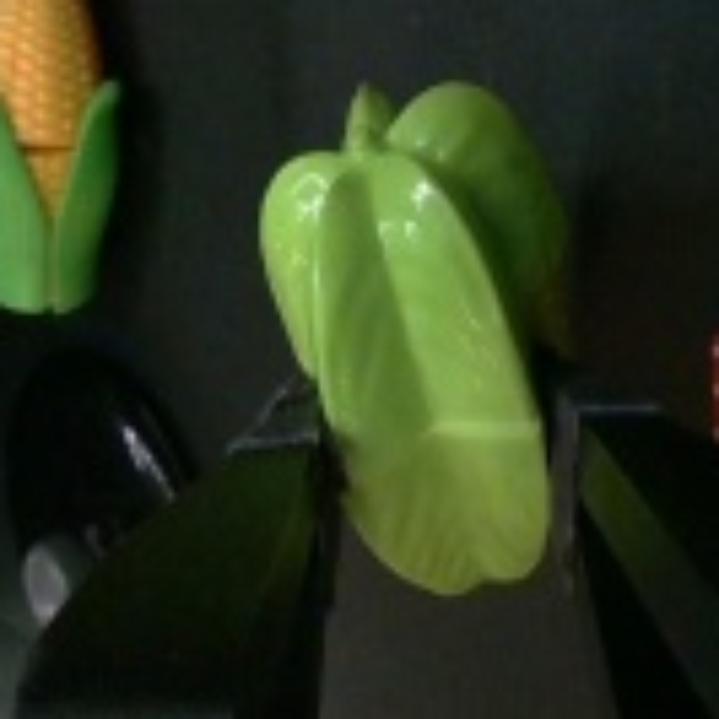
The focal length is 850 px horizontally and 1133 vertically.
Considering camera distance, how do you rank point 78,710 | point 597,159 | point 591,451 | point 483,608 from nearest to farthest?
point 78,710 → point 591,451 → point 597,159 → point 483,608

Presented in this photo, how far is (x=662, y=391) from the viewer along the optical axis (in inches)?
6.84

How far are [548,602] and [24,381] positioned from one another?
0.669 feet

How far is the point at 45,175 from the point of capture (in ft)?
0.785

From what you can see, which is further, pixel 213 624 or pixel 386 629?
pixel 386 629

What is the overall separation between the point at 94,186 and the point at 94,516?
9.4cm

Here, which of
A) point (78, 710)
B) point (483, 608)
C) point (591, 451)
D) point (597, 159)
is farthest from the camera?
point (483, 608)

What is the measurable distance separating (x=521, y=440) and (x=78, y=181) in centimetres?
16.3

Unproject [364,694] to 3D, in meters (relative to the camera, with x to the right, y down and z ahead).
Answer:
(0.002, 0.074, 0.253)

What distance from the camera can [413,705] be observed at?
0.791 feet

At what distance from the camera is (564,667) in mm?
205

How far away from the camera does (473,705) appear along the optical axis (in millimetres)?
227

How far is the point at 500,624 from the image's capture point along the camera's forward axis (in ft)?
0.705

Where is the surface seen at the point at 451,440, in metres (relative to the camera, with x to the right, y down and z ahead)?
(0.014, 0.009, 0.127)

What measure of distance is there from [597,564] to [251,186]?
0.142 m

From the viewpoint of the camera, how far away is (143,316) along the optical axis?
27.6 centimetres

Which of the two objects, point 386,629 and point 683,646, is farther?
point 386,629

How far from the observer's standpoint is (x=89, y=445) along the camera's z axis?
0.951 ft

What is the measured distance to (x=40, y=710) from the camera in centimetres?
7.4

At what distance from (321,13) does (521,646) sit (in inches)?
4.99

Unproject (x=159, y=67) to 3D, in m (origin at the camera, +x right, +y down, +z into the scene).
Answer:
(-0.057, -0.063, 0.244)

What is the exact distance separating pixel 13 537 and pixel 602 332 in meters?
0.281

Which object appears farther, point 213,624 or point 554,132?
point 554,132
